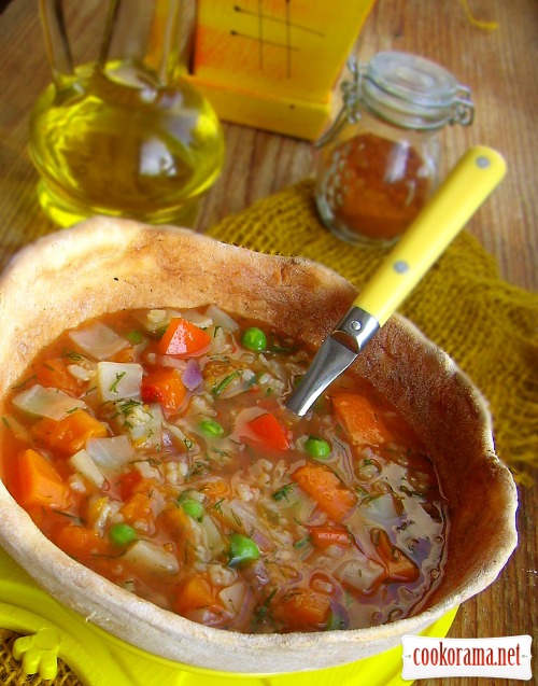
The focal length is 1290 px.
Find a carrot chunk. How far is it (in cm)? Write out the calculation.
Pixel: (69, 431)
Opposite edges: (36, 435), (105, 427)
Span in the image = sqrt((105 - 36)^2 + (435 - 427)^2) = 69 px
Actual span: about 2.2 cm
Distance from the camera = focal length * actual span / span in the image = 1290 * 2.2 / 69 = 41.1 cm
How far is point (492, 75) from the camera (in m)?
0.795
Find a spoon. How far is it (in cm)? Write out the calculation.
Pixel: (402, 268)
Opposite edges: (293, 410), (495, 152)
Span in the image = sqrt((495 - 293)^2 + (410 - 152)^2) = 328 px
Actual span: about 11.6 cm
Distance from the camera = focal length * actual span / span in the image = 1290 * 11.6 / 328 = 45.6 cm
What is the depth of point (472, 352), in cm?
56.8
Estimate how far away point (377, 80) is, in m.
0.586
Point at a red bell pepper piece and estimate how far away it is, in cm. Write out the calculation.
Pixel: (183, 338)
Opposite edges: (159, 340), (210, 337)
Span in the image = sqrt((210 - 159)^2 + (340 - 337)^2) = 51 px
Actual span: about 1.8 cm
Distance from the camera = focal length * actual span / span in the image = 1290 * 1.8 / 51 = 45.5 cm
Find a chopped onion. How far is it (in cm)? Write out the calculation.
Pixel: (47, 402)
Opposite edges: (13, 399), (85, 406)
Span in the image = sqrt((85 - 13)^2 + (406 - 399)^2) = 72 px
Actual span: about 2.3 cm
Distance from the camera = focal length * actual span / span in the image = 1290 * 2.3 / 72 = 41.2 cm
